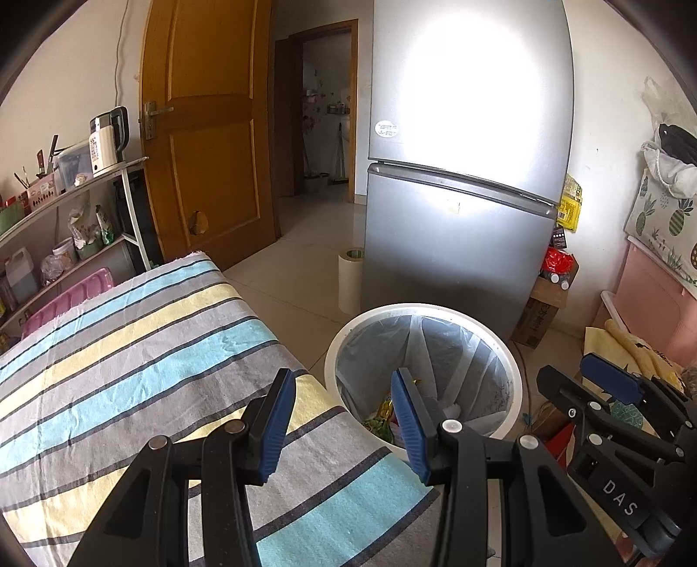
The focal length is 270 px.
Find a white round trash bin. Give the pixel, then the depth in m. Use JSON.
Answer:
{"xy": [421, 311], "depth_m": 0.387}

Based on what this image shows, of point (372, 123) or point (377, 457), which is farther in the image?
point (372, 123)

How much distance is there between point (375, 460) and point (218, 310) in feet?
0.814

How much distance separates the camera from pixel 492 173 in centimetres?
46.7

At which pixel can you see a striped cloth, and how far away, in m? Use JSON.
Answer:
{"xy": [131, 349], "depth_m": 0.242}

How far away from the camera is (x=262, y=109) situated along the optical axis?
116.6 cm

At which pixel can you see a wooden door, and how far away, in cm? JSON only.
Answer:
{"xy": [209, 131], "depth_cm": 97.4}

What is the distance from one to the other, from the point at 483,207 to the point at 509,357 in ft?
1.212

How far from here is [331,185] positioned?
3.197m

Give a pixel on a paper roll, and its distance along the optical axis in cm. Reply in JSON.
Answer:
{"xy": [350, 279], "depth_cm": 101.7}

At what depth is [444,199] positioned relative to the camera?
554mm

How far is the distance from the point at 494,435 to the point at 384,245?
1.894 ft

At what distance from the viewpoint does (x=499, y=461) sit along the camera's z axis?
0.202 feet

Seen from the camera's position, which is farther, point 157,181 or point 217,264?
point 217,264

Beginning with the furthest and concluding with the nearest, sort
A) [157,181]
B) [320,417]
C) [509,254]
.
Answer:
[157,181]
[509,254]
[320,417]

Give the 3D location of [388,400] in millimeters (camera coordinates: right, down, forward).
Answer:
(71, 157, 421)

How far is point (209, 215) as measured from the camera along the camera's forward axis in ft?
3.904

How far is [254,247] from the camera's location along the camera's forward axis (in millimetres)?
1546

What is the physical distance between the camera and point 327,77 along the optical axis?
248.9cm

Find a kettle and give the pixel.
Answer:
(107, 140)

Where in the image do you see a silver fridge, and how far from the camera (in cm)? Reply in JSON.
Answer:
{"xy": [466, 196], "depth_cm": 52.1}

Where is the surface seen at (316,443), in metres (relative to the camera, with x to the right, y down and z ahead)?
(-0.022, 0.103, 0.180)

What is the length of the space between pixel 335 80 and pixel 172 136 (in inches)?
109.82
